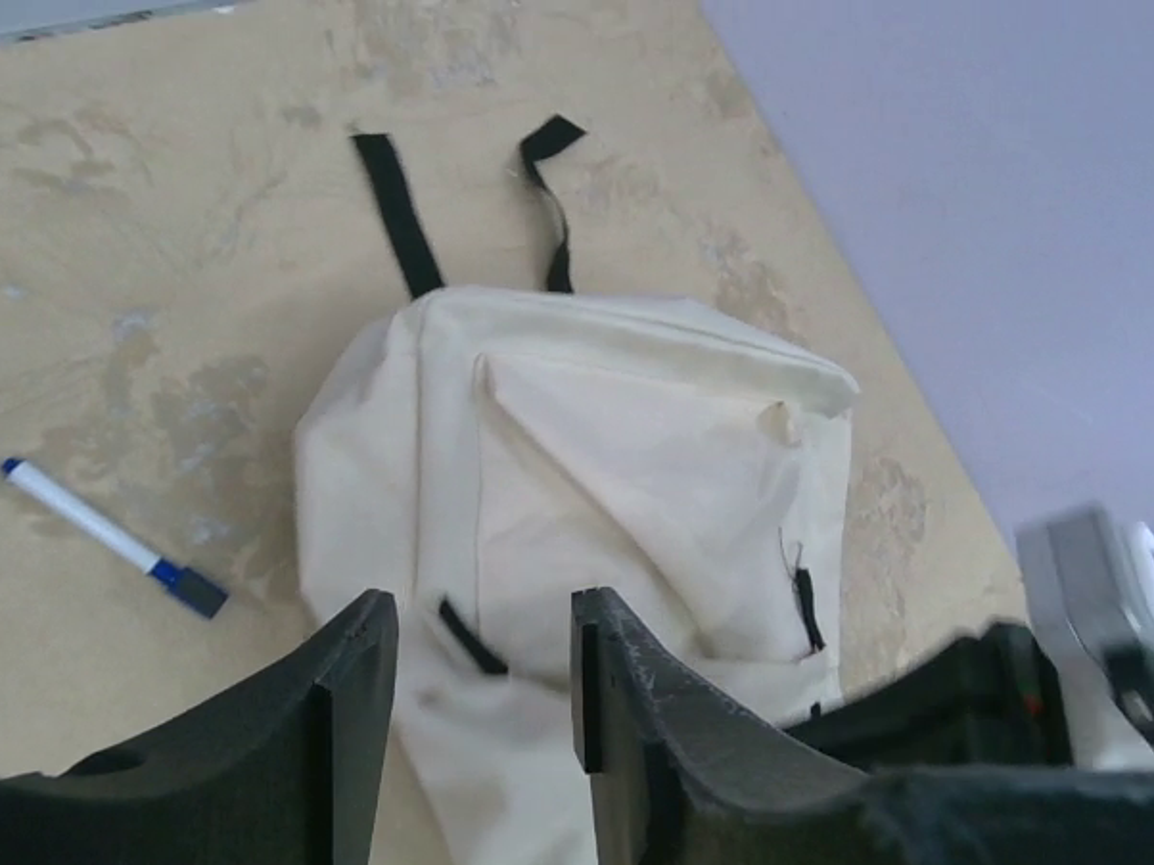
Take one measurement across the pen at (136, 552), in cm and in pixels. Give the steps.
Actual size: about 10.5 cm
Edge pixels: (2, 462), (220, 608)
Apparent size = sqrt((220 - 2)^2 + (608 - 462)^2) = 262 px
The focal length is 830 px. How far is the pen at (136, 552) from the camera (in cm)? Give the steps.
Distance from the camera = focal length * actual size / apparent size = 830 * 10.5 / 262 = 33.3 cm
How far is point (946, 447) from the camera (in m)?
0.72
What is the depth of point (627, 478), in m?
0.41
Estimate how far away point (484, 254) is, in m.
0.50
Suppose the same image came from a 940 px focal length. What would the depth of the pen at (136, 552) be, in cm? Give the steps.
Distance from the camera = focal length * actual size / apparent size = 940 * 10.5 / 262 = 37.7 cm
